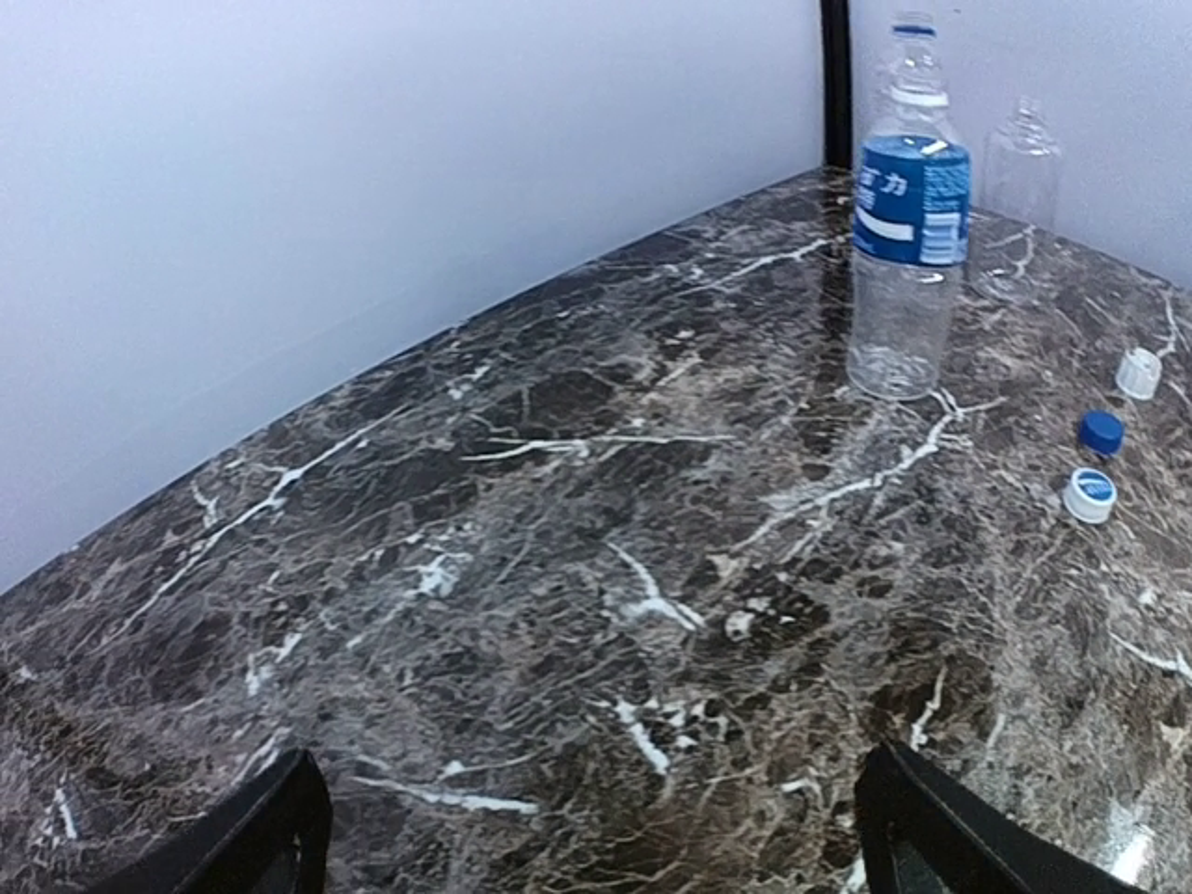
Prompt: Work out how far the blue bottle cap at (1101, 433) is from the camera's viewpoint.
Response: approx. 30.9 cm

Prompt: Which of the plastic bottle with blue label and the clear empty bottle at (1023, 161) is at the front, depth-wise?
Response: the plastic bottle with blue label

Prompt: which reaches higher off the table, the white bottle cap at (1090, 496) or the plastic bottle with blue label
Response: the plastic bottle with blue label

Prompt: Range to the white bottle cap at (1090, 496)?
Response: approx. 27.3 cm

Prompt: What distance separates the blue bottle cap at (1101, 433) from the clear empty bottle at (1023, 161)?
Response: approx. 21.9 cm

